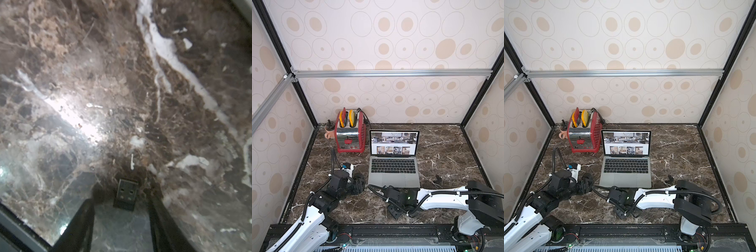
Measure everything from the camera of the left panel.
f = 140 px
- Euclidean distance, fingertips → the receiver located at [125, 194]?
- roughly 0.008 meters
